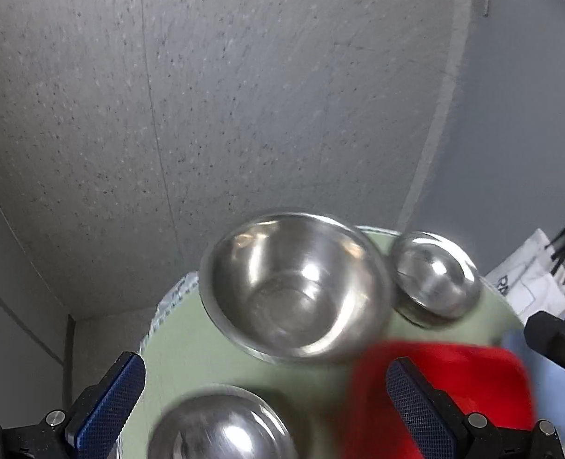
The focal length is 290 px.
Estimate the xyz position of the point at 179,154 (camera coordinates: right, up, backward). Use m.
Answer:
(-0.296, 0.225, -0.786)

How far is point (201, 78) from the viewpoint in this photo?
2.177ft

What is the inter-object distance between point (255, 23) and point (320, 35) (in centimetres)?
16.6

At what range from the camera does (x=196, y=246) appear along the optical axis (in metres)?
1.002

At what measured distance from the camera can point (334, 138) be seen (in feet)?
2.671

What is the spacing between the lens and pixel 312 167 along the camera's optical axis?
868 millimetres

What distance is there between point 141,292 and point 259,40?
3.487ft

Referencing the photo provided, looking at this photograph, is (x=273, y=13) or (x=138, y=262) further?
(x=138, y=262)

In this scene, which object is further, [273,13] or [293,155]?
[293,155]

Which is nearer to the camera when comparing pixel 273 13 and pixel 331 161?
pixel 273 13

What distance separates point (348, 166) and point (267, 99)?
0.325m

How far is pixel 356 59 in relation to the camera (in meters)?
0.672

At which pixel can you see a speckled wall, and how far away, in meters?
[179, 103], 0.694 meters

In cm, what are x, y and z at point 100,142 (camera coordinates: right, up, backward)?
(-53.6, 27.7, -71.3)

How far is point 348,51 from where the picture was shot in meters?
0.656

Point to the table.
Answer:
[189, 358]

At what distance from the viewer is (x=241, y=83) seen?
688 millimetres

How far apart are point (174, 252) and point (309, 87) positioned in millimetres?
728

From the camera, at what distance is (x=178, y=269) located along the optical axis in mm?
1056
